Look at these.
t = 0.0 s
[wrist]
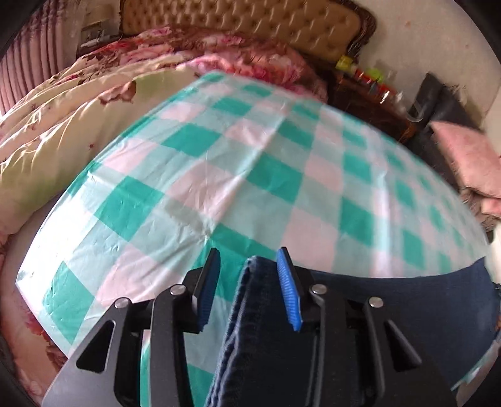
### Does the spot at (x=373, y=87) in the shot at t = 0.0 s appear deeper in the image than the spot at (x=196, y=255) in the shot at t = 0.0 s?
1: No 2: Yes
2

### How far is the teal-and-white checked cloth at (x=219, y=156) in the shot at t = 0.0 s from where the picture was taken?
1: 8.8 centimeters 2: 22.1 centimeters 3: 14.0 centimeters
2

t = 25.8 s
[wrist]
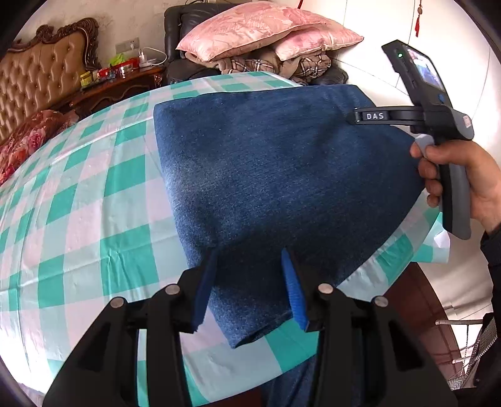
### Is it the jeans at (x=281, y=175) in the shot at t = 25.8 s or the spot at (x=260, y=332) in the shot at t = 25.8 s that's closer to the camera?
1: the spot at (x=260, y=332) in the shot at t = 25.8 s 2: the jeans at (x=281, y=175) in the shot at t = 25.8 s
1

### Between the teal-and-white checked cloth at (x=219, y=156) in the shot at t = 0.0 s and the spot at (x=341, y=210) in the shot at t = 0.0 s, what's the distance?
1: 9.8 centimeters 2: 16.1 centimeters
2

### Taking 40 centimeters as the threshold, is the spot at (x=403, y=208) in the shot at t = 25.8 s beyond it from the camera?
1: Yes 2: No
2

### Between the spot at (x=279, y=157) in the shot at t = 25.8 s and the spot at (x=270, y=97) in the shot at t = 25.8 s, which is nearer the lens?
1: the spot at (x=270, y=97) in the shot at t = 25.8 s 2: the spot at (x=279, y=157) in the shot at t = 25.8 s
2

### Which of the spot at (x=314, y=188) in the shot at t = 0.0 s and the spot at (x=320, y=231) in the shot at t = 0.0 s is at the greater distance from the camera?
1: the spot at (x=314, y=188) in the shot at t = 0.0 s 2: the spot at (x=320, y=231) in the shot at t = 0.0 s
1

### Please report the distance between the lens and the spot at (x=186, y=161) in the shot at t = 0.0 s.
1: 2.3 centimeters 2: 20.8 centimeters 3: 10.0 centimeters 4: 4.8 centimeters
2

